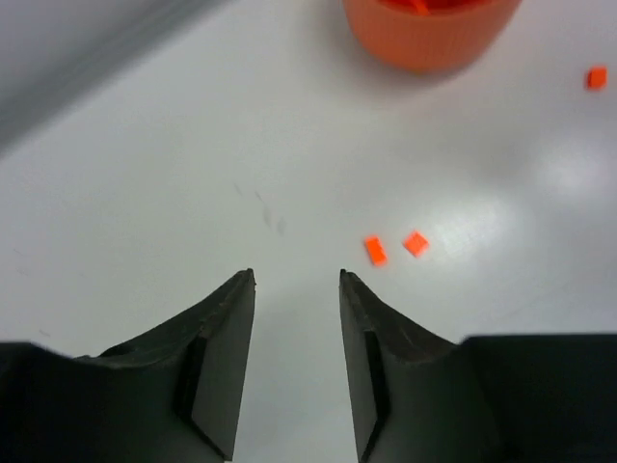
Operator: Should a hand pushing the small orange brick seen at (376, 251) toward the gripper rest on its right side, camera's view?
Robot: yes
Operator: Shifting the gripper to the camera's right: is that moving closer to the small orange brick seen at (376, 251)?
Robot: yes
